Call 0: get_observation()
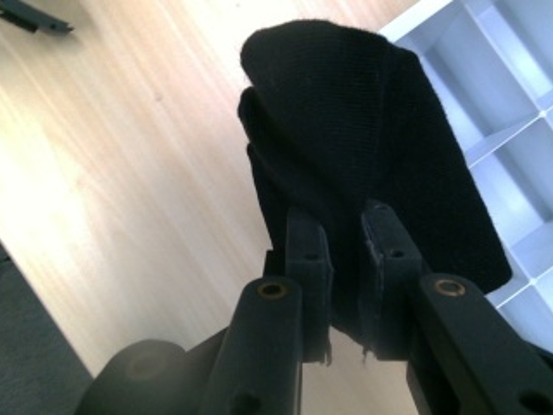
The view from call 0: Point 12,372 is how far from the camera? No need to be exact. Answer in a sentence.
I'd estimate 35 centimetres.

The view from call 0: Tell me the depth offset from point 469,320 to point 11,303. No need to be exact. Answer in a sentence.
That's about 30 centimetres.

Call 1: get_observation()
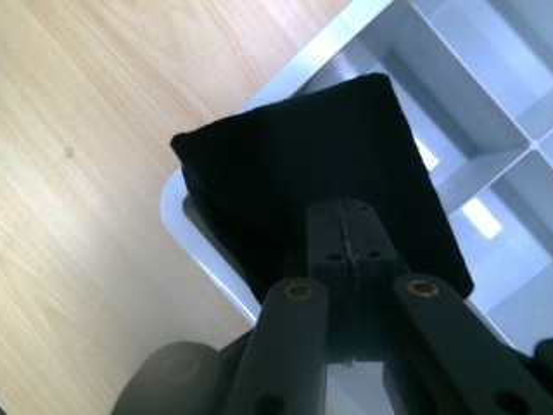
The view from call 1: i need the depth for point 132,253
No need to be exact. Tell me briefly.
Looks like 23 centimetres.

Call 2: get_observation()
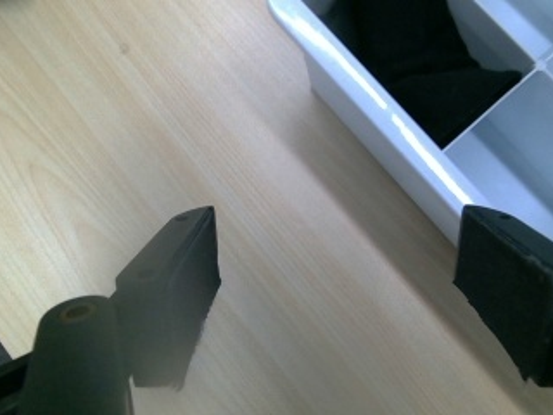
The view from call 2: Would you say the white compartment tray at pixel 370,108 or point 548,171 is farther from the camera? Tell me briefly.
Point 548,171, I'd say.

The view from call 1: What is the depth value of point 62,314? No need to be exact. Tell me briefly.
24 centimetres or so.

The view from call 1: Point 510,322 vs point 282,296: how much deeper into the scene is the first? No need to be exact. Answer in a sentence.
It's 11 centimetres deeper.

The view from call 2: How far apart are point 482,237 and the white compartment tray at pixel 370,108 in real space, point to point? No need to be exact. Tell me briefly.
Around 5 centimetres, point to point.

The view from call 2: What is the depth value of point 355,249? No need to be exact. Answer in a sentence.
Its depth is about 19 centimetres.

